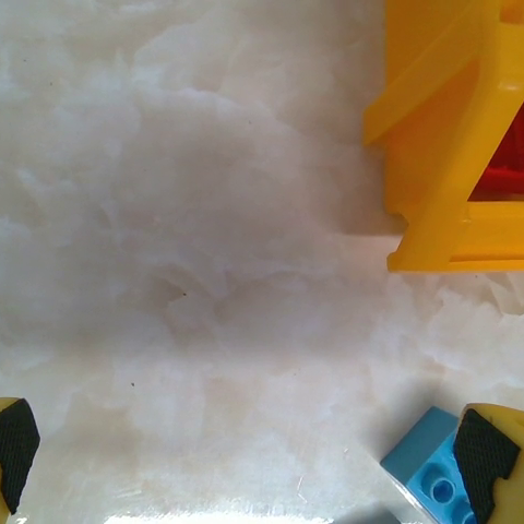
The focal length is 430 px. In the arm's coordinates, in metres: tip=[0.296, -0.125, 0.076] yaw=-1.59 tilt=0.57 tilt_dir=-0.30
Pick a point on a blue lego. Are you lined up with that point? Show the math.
Blue lego: pixel (420, 461)
Where the gripper would land: (212, 375)
Error right in the picture ≈ 0.071 m
Error up in the picture ≈ -0.029 m
Picture right, in the arm's axes = (cos(yaw), sin(yaw)) = (cos(-1.59), sin(-1.59)) = (-0.019, -1.000)
Picture up, in the arm's axes = (-sin(yaw), cos(yaw)) = (1.000, -0.019)
Move = error right × picture right + error up × picture up = 0.071 × (-0.019, -1.000) + (-0.029) × (1.000, -0.019) = (-0.030, -0.070) m
Goal = tip + move = (0.296, -0.125) + (-0.030, -0.070) = (0.266, -0.195) m
Distance to move = √((-0.030)² + (-0.070)²) = 0.076 m
Lined up (within 0.02 m)? 0.076 ≥ 0.02, so no
